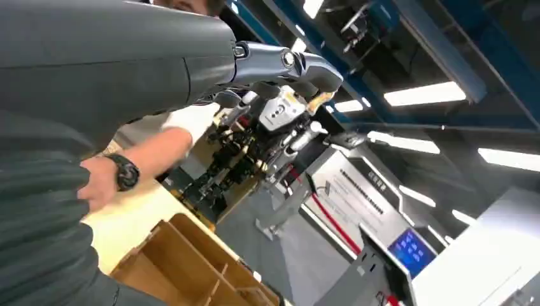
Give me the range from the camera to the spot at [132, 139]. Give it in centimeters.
81.6
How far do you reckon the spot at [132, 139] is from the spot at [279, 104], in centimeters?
142.9
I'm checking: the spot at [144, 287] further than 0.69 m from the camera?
No
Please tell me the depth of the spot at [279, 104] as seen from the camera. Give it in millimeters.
2117
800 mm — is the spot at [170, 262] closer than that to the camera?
Yes
